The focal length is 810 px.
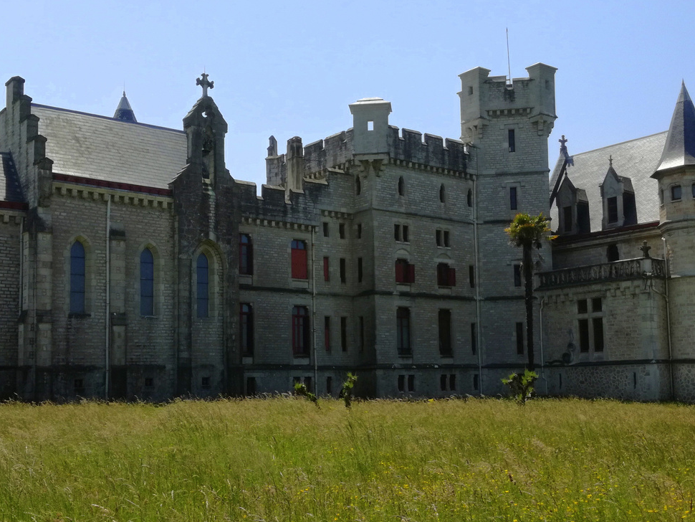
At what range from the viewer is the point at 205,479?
33.6ft

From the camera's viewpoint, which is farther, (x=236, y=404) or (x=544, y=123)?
(x=544, y=123)

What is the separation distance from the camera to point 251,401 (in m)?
25.5

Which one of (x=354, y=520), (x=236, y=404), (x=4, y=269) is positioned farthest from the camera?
(x=4, y=269)

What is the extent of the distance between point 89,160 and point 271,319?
1049 centimetres

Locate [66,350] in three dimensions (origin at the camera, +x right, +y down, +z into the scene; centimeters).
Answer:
(-1008, 321, 2897)

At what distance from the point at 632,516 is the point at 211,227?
2695 cm

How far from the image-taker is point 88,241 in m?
30.3

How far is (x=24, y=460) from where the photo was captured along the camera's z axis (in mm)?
10719

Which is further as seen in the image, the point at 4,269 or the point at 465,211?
the point at 465,211

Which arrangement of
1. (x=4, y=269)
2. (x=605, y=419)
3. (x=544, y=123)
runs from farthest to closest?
(x=544, y=123) → (x=4, y=269) → (x=605, y=419)

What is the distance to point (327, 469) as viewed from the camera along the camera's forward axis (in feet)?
36.4

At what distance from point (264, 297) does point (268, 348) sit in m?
2.26

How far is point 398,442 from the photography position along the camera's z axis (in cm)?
1386

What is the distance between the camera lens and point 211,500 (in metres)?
8.64

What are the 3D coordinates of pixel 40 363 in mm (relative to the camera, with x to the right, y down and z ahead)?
(-10715, 3563, 28094)

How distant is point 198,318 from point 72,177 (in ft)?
23.9

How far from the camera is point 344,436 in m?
14.6

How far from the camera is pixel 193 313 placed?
106ft

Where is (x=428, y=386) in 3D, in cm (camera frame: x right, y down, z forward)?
(397, 614, 3950)

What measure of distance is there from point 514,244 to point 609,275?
5.05 metres

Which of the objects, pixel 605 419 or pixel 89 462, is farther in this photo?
pixel 605 419

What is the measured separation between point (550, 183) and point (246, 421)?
35.7 metres
